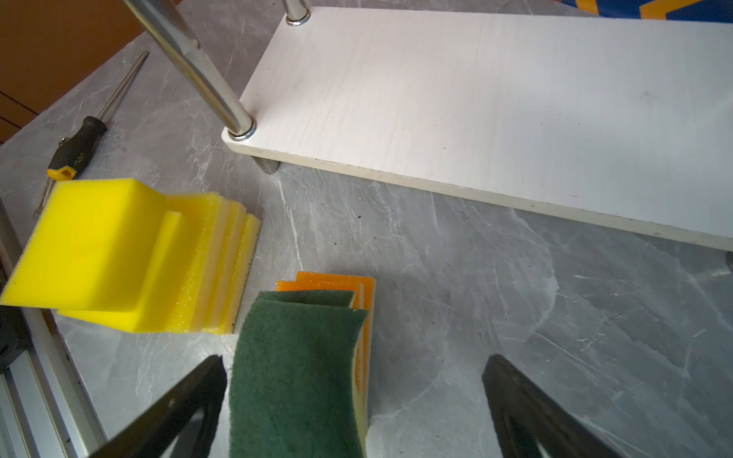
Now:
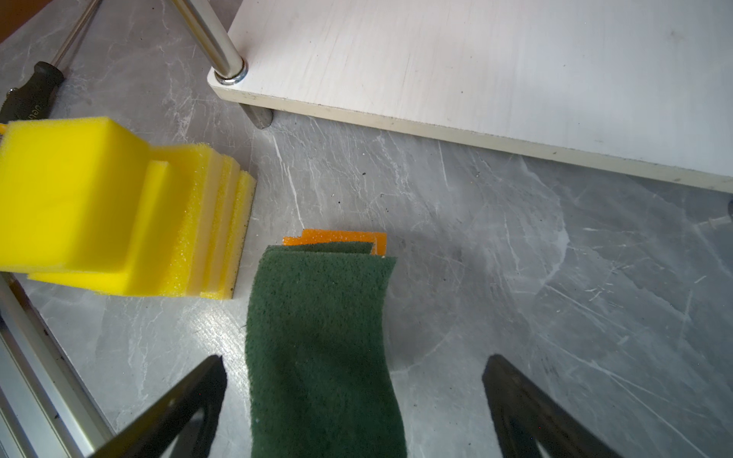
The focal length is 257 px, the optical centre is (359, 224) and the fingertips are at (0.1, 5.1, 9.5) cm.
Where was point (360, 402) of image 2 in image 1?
[325, 450]
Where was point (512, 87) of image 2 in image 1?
[491, 144]
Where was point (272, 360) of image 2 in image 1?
[250, 403]
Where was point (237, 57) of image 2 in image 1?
[247, 117]
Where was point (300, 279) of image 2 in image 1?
[280, 328]
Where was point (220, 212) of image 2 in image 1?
[225, 253]
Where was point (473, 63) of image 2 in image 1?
[456, 121]
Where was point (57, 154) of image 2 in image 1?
[90, 209]
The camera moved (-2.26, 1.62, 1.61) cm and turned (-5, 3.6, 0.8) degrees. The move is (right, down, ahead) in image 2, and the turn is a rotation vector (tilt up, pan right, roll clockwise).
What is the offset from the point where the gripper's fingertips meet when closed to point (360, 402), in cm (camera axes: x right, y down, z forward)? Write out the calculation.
Match in image 1: (325, 450)
Lens distortion: small
Corrected for the turn = (325, 450) rotated by (5, -3.6, -0.8) degrees = (314, 415)
Parallax in x = 314 - 360 = -46 px
Pixels from centre = 314 - 359 = -45 px
Depth = (focal length * move right - pixels from centre * move ahead) / parallax = (257 * (-2.26) - (-45) * 1.61) / (-46) = (-580.82 - (-72.45)) / (-46) = -508.37 / (-46) = 11.1 cm
Right of the camera: about 0.1 cm
Down from the camera: about 7.2 cm
Offset = (right, down, depth) - fingertips = (0.1, 7.2, 11.1) - (0.1, 5.1, 9.5) = (0.0, 2.1, 1.6) cm
Between the fingers? no
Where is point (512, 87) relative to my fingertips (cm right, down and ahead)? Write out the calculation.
Match in image 1: (491, 144)
Lens distortion: small
Corrected for the turn = (491, 144) rotated by (5, -3.6, -0.8) degrees = (474, 120)
Parallax in x = 474 - 512 = -38 px
Pixels from centre = 474 - 359 = 115 px
Depth = (focal length * move right - pixels from centre * move ahead) / parallax = (257 * (-2.26) - 115 * 1.61) / (-38) = (-580.82 - 185.15) / (-38) = -765.97 / (-38) = 20.2 cm
Right of the camera: about 12.1 cm
Down from the camera: about -10.0 cm
Offset = (right, down, depth) - fingertips = (12.1, -10.0, 20.2) - (0.1, 5.1, 9.5) = (12.0, -15.1, 10.7) cm
Between the fingers? no
